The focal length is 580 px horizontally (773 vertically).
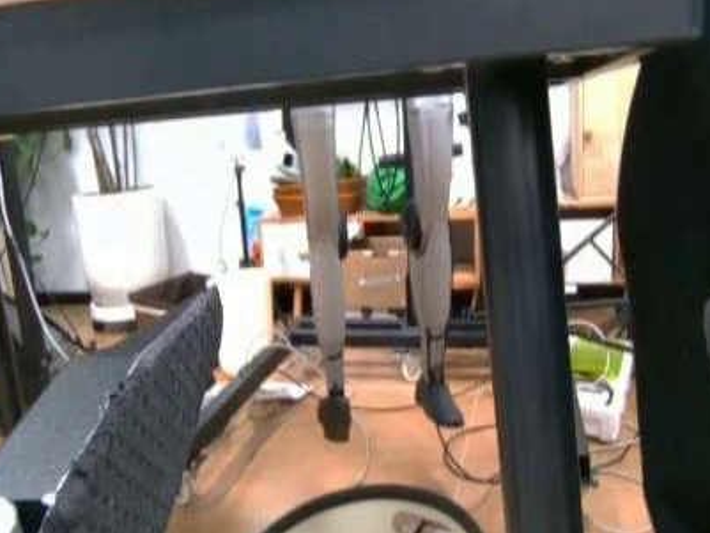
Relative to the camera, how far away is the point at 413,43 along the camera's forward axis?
24.5 centimetres

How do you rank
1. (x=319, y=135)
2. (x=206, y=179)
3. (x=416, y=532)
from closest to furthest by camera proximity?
(x=416, y=532)
(x=319, y=135)
(x=206, y=179)

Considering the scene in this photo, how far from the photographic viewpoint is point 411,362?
2068mm

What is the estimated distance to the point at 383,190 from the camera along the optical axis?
239.2 centimetres

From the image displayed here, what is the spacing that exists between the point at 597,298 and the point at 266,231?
4.604 feet

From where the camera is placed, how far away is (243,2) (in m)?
0.264

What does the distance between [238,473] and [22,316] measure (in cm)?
106.7

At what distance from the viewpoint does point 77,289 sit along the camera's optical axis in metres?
3.315

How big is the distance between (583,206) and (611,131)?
0.228 meters

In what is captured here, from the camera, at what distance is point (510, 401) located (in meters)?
0.318

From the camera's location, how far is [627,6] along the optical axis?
21.7 cm

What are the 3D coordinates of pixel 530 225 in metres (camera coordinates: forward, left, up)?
(0.301, -0.095, 0.016)

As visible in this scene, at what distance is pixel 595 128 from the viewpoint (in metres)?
2.088

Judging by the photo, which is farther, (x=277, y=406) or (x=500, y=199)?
(x=277, y=406)

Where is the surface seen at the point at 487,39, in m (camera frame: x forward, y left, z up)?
(0.236, -0.056, 0.070)

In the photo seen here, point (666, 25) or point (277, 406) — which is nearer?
point (666, 25)

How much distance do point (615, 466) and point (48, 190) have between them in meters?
3.040

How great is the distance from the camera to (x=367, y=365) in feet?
7.017

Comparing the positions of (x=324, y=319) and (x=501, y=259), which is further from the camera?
(x=324, y=319)

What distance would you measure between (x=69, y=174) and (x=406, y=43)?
3.326m

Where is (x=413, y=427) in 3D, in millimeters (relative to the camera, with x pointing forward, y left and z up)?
(1706, -181, -364)

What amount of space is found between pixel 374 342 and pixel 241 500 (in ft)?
2.401

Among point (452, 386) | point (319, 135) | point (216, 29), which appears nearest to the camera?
point (216, 29)
